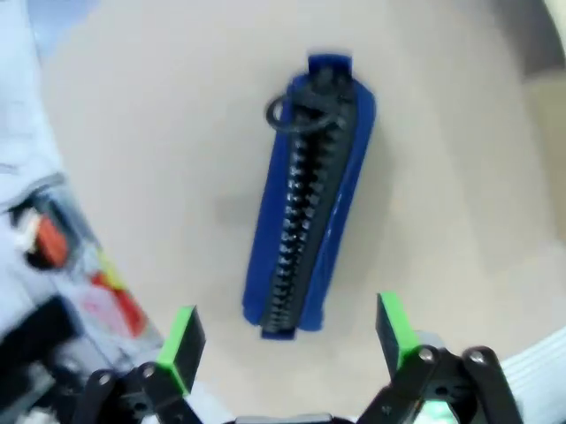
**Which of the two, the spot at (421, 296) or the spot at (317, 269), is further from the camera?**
the spot at (421, 296)

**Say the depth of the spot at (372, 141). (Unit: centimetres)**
around 26.4 cm

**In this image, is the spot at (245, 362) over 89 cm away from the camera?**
no

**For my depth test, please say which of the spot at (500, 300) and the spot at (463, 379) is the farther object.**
the spot at (500, 300)

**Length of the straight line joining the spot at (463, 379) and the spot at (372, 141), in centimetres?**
around 21.7 cm

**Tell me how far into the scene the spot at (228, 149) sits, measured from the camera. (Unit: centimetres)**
around 28.2 cm

